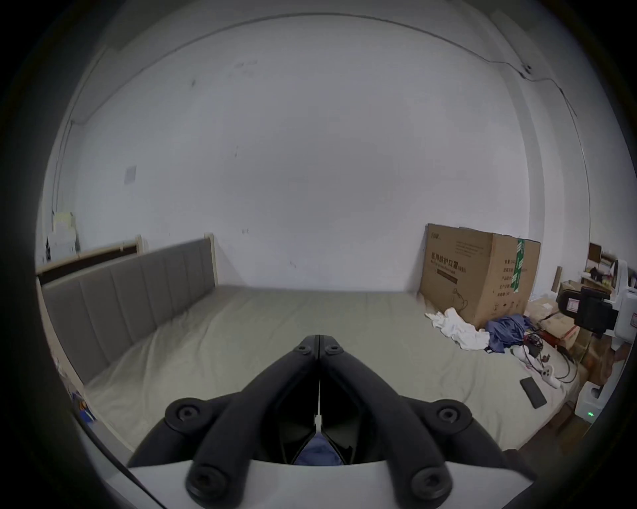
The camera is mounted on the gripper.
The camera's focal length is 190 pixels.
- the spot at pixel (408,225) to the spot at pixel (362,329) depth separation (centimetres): 38
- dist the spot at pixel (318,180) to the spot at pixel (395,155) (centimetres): 56
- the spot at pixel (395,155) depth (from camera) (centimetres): 109
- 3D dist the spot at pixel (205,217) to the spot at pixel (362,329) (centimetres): 126
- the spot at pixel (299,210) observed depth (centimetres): 118
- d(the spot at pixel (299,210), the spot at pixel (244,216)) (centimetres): 38
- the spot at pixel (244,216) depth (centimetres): 119
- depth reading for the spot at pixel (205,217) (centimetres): 120
